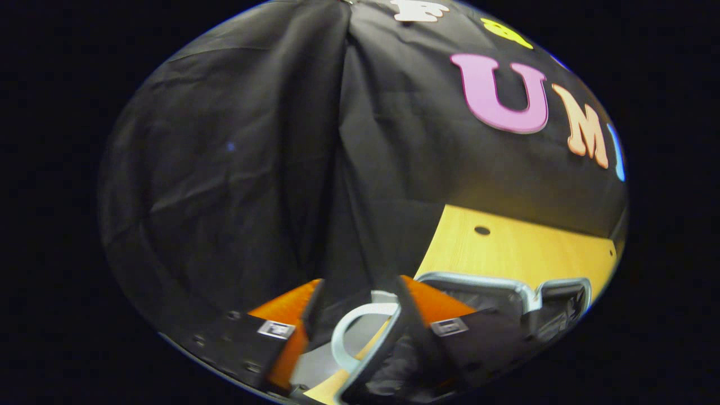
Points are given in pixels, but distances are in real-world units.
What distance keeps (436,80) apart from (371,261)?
3.045ft

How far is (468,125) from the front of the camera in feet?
1.398

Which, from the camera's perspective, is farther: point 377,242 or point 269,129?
point 377,242

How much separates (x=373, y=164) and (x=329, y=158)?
0.561ft

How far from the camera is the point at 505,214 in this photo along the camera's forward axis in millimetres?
474

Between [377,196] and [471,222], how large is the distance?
374 mm

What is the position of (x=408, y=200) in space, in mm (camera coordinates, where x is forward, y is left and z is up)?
(663, -186, 22)

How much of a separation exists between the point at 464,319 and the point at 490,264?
14.48 inches

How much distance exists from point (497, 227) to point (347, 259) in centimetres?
59.9

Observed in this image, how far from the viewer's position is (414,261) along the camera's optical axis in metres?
0.797

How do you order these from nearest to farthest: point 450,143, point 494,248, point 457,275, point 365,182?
point 457,275
point 494,248
point 450,143
point 365,182

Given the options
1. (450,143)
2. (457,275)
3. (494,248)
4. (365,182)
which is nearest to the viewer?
(457,275)

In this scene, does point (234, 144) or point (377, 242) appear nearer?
point (234, 144)

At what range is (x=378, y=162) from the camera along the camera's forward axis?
0.643 meters

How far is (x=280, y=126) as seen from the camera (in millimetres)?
386

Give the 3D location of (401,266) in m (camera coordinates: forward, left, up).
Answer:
(0.848, -0.214, -0.354)

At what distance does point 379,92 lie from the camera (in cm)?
50.4

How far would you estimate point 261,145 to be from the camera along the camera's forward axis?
36.3cm

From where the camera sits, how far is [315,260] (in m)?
0.597

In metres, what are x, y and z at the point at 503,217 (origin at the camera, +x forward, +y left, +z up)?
(0.474, -0.496, -0.049)

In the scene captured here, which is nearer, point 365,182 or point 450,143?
point 450,143

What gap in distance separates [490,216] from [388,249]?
1.603 ft

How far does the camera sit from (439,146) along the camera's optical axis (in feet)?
1.686
